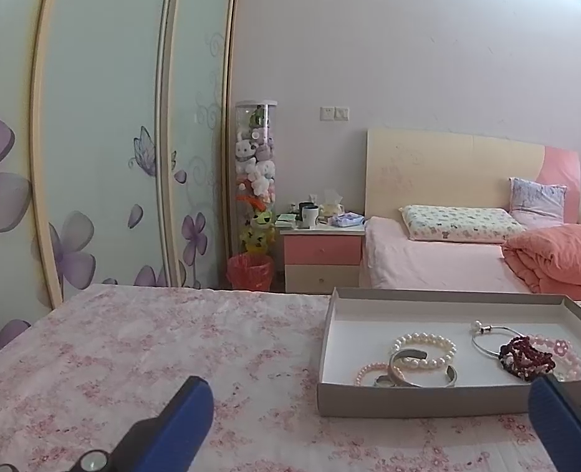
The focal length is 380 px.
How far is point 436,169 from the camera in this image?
2200 mm

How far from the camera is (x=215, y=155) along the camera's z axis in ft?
7.357

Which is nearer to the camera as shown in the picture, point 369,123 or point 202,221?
point 202,221

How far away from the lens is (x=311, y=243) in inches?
83.35

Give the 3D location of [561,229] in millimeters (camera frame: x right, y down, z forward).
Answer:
(1071, -49, 1257)

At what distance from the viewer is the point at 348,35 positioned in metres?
2.163

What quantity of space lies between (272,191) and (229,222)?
410 mm

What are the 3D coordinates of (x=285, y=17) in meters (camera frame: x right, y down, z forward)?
(-0.102, -1.405, 2.187)

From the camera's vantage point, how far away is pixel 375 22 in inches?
83.37

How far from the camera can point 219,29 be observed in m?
2.080

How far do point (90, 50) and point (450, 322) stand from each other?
49.57 inches

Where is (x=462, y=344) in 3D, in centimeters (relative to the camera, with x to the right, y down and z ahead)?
(19.0, 12.1, 38.4)

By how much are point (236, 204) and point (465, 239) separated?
1.334m

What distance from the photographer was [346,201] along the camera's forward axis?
240.4cm

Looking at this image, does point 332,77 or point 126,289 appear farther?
point 332,77

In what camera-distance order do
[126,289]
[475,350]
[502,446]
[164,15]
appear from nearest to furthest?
1. [502,446]
2. [475,350]
3. [126,289]
4. [164,15]

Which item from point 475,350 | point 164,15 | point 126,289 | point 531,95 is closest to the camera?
point 475,350

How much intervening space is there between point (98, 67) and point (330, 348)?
1194 mm

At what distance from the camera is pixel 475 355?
0.358 meters

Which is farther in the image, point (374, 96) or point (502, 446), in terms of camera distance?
point (374, 96)

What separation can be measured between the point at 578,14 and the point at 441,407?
3013mm

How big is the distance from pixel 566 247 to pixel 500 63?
1549 millimetres

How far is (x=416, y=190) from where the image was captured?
224.1 cm
